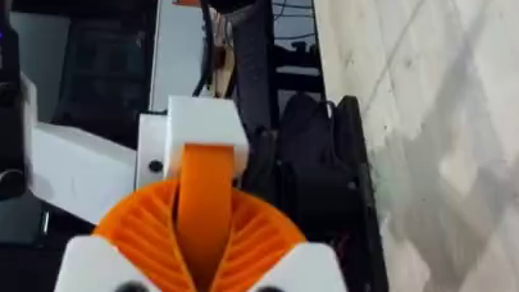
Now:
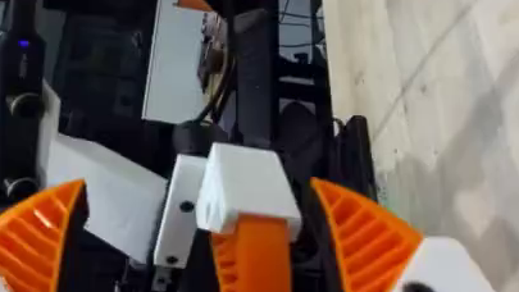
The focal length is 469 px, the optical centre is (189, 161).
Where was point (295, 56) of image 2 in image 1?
[292, 46]
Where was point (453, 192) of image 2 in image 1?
[437, 160]
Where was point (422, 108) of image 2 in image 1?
[407, 82]
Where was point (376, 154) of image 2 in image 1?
[367, 132]
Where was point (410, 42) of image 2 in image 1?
[394, 18]
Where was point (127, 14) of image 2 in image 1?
[129, 16]
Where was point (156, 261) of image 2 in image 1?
hidden
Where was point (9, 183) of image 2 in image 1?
out of view
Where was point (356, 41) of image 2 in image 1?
[345, 22]
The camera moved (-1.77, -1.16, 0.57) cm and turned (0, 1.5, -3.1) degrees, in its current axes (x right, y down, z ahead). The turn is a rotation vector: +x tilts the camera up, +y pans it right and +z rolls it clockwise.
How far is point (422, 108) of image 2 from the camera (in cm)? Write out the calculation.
Match in image 1: (407, 82)
Lens distortion: small
With the camera's turn undone = (407, 82) rotated by (0, -1.5, 3.1) degrees = (396, 94)
Disparity in x = 396 - 422 = -26 px
Pixels from centre = 396 - 189 = 207 px
Depth = (focal length × move right - pixels from centre × move ahead) / disparity = (469 × (-1.77) - 207 × 0.57) / (-26) = (-830.13 - 117.99) / (-26) = -948.12 / (-26) = 36.5 cm
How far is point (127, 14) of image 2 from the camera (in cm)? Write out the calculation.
Match in image 1: (129, 16)
Lens distortion: small
With the camera's turn undone = (129, 16) rotated by (0, -1.5, 3.1) degrees = (124, 12)
Disparity in x = 124 - 127 = -3 px, too small to triangulate
Depth ≈ 284.5 cm
